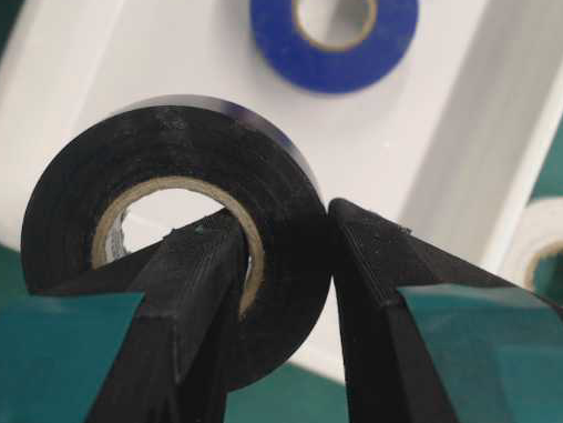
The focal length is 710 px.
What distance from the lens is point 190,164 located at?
149 mm

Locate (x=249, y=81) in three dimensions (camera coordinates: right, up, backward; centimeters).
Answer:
(-1.5, 6.2, -33.6)

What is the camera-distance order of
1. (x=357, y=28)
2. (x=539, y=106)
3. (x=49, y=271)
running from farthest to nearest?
(x=357, y=28), (x=539, y=106), (x=49, y=271)

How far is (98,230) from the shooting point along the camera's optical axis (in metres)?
0.154

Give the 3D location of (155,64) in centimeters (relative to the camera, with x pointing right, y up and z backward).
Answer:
(-6.0, 7.0, -33.6)

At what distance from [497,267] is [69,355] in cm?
7.4

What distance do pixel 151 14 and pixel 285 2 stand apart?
0.067 meters

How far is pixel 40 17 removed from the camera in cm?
29.6

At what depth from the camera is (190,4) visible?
0.335 metres

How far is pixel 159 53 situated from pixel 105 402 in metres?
0.276

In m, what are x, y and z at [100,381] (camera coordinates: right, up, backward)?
(-0.022, -0.020, -0.085)

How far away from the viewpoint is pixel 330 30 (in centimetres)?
32.7

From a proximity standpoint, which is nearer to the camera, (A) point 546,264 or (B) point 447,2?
(A) point 546,264

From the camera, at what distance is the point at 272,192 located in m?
0.151

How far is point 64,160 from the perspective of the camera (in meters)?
0.149

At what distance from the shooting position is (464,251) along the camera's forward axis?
141 millimetres

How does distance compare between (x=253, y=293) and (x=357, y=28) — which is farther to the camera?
(x=357, y=28)

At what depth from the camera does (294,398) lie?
0.343 metres

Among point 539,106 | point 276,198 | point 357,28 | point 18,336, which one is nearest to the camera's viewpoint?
point 18,336

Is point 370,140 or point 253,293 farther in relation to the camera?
point 370,140

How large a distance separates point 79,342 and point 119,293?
14 mm

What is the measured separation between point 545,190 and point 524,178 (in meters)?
0.047

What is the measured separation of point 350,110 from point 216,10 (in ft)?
0.262
